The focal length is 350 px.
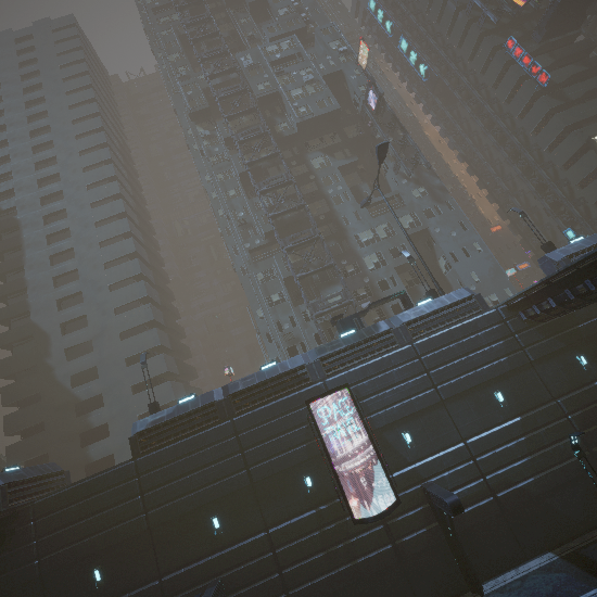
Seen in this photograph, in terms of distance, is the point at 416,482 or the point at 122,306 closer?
the point at 416,482

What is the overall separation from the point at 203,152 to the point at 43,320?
92.3ft

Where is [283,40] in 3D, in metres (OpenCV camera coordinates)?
(-2.12, -35.99, 46.76)

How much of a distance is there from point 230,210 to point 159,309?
14.8 metres

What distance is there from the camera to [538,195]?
152 ft

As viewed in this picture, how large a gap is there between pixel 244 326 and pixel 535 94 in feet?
190

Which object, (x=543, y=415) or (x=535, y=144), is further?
(x=535, y=144)

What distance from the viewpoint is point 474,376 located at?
2154cm

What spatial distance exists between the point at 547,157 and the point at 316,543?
169 feet

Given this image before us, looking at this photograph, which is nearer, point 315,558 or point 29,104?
point 315,558

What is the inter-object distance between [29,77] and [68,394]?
49.8 meters

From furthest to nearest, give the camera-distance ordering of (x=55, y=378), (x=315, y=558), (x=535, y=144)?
(x=535, y=144) > (x=55, y=378) > (x=315, y=558)

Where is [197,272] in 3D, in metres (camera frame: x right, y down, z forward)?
(-22.21, -5.68, 74.31)

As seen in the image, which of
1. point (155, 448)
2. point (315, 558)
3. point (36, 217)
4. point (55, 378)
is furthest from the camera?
point (36, 217)

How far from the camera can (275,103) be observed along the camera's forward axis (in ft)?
148

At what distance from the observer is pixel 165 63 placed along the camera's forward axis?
165ft

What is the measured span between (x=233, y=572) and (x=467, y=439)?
14603 millimetres

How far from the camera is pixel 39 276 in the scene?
3916cm

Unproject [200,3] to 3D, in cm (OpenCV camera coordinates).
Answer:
(-1520, -4547, 5081)

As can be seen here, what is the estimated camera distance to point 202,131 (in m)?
45.2

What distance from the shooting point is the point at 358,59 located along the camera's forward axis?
45.0 m

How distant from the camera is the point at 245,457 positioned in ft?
66.3

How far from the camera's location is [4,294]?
126 feet
